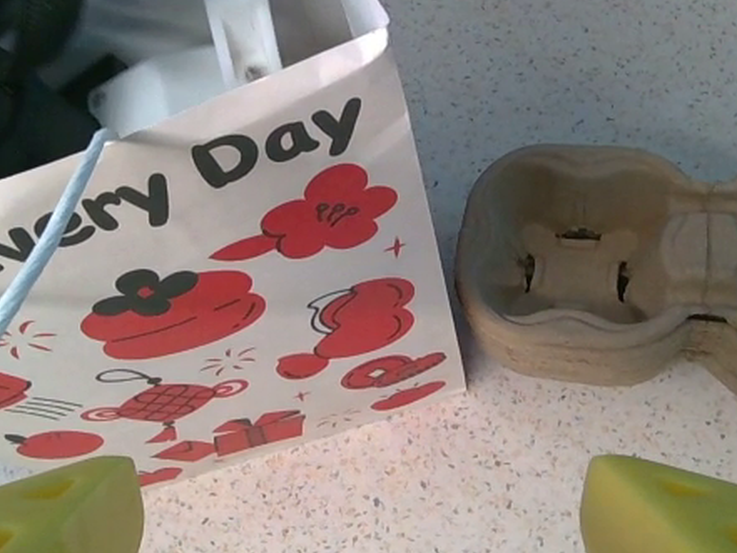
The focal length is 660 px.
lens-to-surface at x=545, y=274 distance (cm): 34
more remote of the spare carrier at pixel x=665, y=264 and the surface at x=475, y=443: surface at x=475, y=443
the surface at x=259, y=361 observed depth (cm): 26
